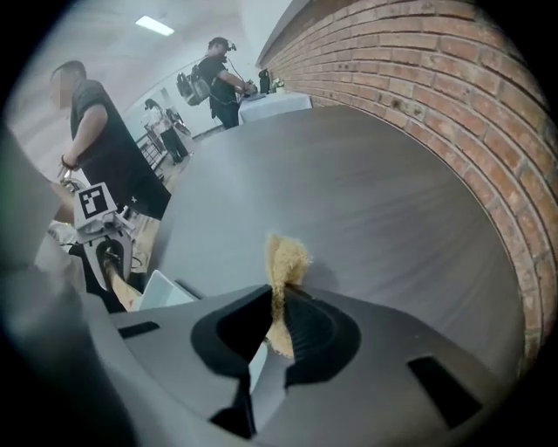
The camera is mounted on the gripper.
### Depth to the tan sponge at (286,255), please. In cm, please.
10.5 cm.

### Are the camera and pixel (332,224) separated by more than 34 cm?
no

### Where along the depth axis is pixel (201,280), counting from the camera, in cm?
Looks like 18.1 cm.

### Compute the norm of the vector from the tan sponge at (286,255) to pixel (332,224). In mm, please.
Somewhere around 115 mm.

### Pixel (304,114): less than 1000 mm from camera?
yes

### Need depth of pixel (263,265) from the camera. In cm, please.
Depth: 17.7 cm.

